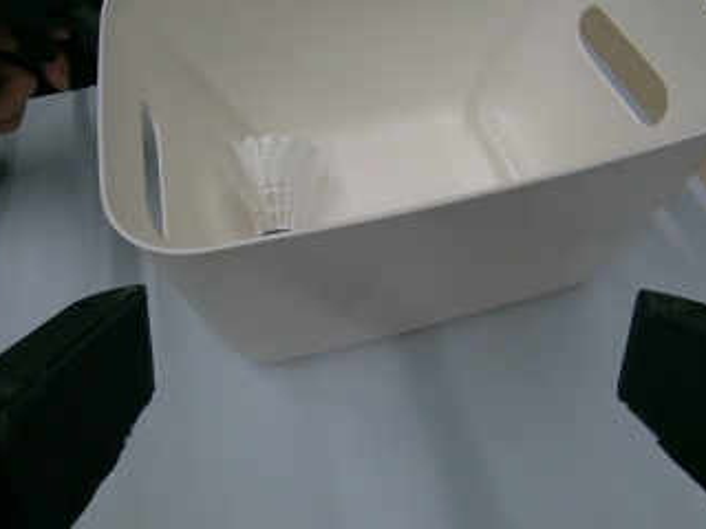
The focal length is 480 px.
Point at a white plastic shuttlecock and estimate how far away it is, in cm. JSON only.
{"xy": [276, 177], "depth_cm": 32.3}
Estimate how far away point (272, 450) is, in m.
0.266
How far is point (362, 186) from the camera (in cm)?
34.6
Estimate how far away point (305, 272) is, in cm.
18.3
